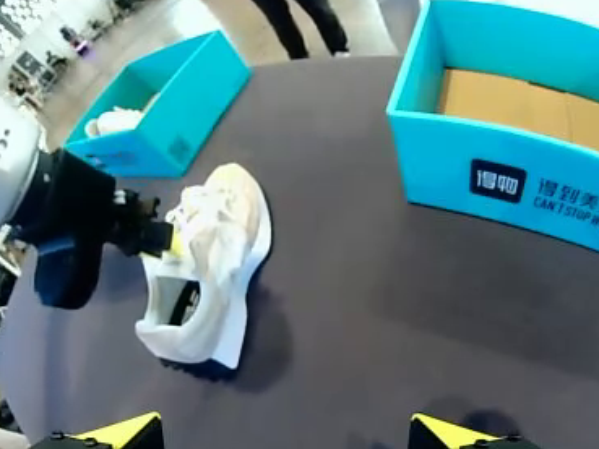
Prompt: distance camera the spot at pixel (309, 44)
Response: 2345mm

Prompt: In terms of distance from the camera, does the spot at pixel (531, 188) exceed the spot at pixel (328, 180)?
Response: no

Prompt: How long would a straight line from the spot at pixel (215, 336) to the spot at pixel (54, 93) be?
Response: 7973mm

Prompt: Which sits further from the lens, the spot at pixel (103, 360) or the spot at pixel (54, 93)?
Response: the spot at pixel (54, 93)

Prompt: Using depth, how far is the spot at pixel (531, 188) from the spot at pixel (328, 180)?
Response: 265mm

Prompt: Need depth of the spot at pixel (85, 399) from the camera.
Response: 438mm

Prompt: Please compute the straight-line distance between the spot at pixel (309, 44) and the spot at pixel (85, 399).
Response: 2570mm

